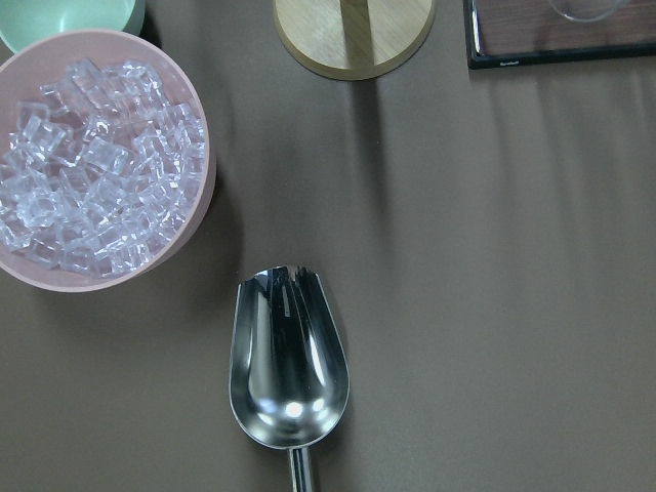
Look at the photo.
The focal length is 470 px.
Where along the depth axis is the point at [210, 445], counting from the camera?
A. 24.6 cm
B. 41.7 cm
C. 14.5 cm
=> B
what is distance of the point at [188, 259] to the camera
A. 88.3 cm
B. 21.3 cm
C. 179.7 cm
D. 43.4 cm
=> D
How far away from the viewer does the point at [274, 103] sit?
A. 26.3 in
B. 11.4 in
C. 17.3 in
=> C
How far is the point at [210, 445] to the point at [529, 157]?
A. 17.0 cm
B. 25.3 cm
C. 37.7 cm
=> C
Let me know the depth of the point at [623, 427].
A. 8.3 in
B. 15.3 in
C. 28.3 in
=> B
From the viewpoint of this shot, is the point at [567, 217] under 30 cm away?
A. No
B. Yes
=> A
